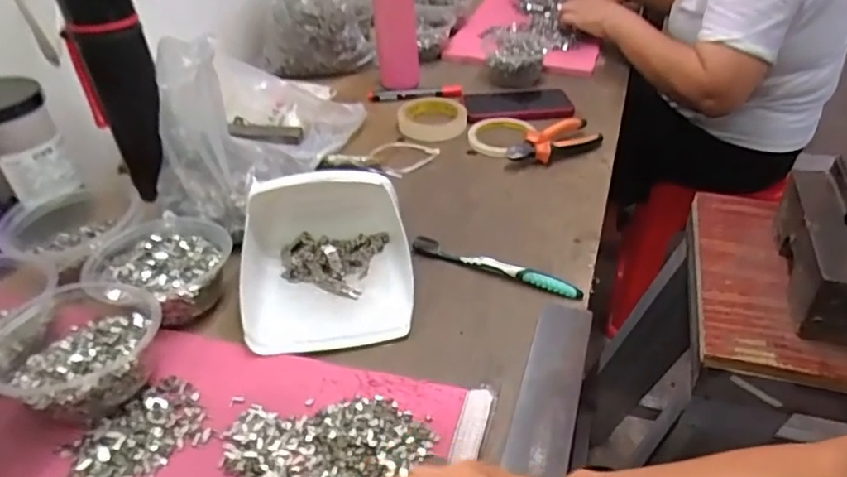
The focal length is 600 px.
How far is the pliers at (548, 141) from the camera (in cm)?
82.7
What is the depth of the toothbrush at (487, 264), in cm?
61.7
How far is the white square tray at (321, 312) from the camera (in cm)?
56.9
